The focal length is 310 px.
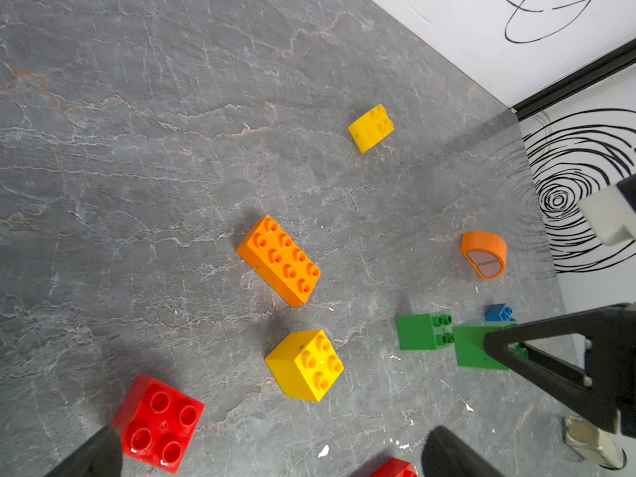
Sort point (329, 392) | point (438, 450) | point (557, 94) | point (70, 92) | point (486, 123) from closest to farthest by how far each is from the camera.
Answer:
point (438, 450)
point (70, 92)
point (329, 392)
point (486, 123)
point (557, 94)

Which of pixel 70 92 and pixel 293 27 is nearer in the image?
pixel 70 92

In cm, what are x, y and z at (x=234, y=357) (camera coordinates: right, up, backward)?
(-5.9, -7.8, -20.7)

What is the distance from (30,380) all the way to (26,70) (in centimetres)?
16.6

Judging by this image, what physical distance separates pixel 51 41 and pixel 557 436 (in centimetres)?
73.3

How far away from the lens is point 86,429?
5.64 inches

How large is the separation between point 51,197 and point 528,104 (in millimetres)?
928

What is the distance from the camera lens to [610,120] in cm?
71.5

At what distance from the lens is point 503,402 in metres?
0.433

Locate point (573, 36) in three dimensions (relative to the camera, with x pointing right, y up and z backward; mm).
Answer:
(457, 341, -668)

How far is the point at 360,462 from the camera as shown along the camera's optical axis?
10.06 inches

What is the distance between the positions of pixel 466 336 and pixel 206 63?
307 mm

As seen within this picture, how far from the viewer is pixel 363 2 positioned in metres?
0.460

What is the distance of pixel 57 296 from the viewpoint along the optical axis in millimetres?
150

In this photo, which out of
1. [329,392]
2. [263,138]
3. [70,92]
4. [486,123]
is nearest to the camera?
[70,92]

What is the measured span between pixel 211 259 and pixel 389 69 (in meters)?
0.377

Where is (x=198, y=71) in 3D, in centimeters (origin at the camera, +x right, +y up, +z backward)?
(-9.8, 12.6, -25.1)

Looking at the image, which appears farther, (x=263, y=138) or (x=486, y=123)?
(x=486, y=123)

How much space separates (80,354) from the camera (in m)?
0.150

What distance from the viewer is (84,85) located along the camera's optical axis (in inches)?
7.45

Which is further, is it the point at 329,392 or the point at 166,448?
the point at 329,392

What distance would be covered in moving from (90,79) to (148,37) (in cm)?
6.1

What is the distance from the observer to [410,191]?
41.5cm
